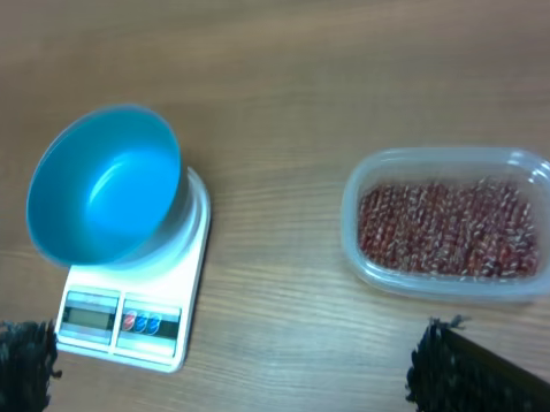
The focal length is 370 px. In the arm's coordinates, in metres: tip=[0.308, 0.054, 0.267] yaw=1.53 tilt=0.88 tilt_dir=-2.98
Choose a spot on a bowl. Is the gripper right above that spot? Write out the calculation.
Bowl: pixel (399, 165)
Spot straight below the gripper: (312, 364)
Offset right in the image ≈ 0.090 m
Offset up in the image ≈ 0.158 m
Image right, in the arm's axes = (cos(yaw), sin(yaw)) = (cos(1.53), sin(1.53)) = (0.041, 0.999)
Image up, in the arm's axes = (-sin(yaw), cos(yaw)) = (-0.999, 0.041)
Move = offset right × image right + offset up × image up = 0.090 × (0.041, 0.999) + 0.158 × (-0.999, 0.041) = (-0.154, 0.096) m
New position = tip + move = (0.308, 0.054) + (-0.154, 0.096) = (0.154, 0.150) m
Distance to move = √((-0.154)² + 0.096²) = 0.181 m
Lined up (within 0.02 m)? 0.181 ≥ 0.02, so no
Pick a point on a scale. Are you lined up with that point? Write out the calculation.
Scale: pixel (125, 309)
Spot straight below the gripper: (312, 364)
Offset right in the image ≈ -0.187 m
Offset up in the image ≈ 0.053 m
Image right, in the arm's axes = (cos(yaw), sin(yaw)) = (cos(1.53), sin(1.53)) = (0.041, 0.999)
Image up, in the arm's axes = (-sin(yaw), cos(yaw)) = (-0.999, 0.041)
Move = offset right × image right + offset up × image up = -0.187 × (0.041, 0.999) + 0.053 × (-0.999, 0.041) = (-0.061, -0.185) m
New position = tip + move = (0.308, 0.054) + (-0.061, -0.185) = (0.247, -0.131) m
Distance to move = √((-0.061)² + (-0.185)²) = 0.195 m
Lined up (within 0.02 m)? 0.195 ≥ 0.02, so no
